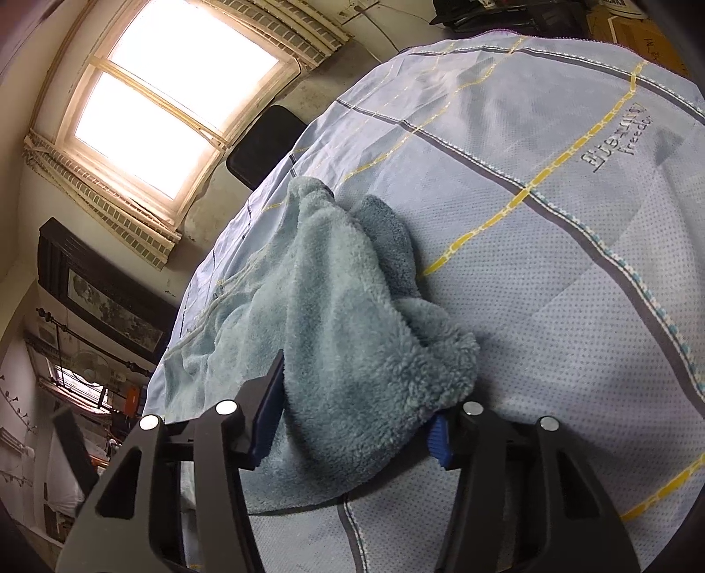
The distance between the lens and the sheet near (x=550, y=273) is 0.094 meters.
Ranking the spot at (x=320, y=106) and the spot at (x=513, y=311) by depth, the farther comes out as the spot at (x=320, y=106).
The spot at (x=176, y=273) is more remote from the camera than the spot at (x=441, y=169) by 1.315 meters.
Along the camera's viewing axis, the fleece near (x=344, y=334) is 0.098 meters out.
The sheet near (x=550, y=273) and the fleece near (x=344, y=334) sit about 0.092 meters from each other.
The image puts the spot at (x=496, y=400) at a depth of 0.090 meters.
The depth of the spot at (x=414, y=495) is 0.090 meters.
